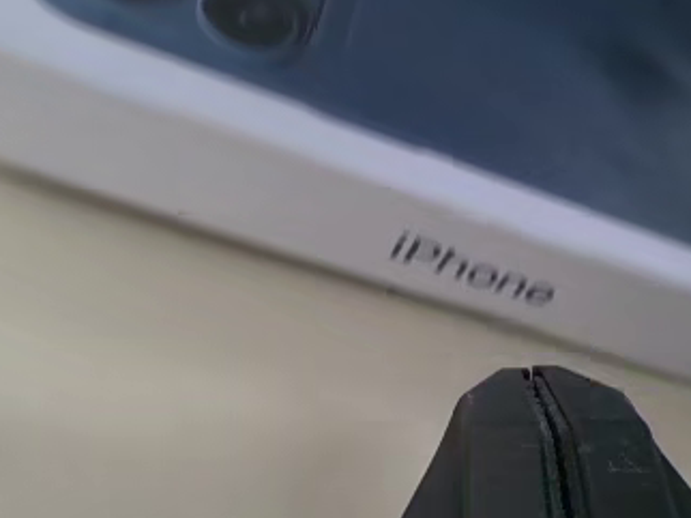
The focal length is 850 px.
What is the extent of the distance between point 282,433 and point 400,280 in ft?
0.109

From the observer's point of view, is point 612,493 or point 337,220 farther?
point 337,220

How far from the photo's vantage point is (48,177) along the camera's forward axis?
0.144 meters

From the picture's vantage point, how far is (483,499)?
0.216ft

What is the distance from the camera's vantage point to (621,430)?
7.4 cm

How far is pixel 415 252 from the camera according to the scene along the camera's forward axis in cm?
14.0

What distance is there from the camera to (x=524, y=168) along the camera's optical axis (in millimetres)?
141

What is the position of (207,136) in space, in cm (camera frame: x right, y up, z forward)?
(-2.0, 1.8, 12.9)

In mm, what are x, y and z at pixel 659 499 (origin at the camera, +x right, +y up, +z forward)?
(26, -20, 66)

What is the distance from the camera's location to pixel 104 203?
149 mm

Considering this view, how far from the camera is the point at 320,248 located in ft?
0.469

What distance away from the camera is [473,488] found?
67 millimetres

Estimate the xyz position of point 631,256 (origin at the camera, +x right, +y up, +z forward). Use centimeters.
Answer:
(4.8, 0.0, 13.8)

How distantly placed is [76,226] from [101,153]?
1.6cm

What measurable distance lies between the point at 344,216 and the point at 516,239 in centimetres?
2.8

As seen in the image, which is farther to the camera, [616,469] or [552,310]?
[552,310]

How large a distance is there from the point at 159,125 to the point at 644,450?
0.087m

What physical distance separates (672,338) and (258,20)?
9.1 cm

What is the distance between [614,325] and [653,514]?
0.089 m

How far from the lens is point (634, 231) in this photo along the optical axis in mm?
141

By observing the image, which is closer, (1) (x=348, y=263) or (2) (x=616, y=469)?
(2) (x=616, y=469)
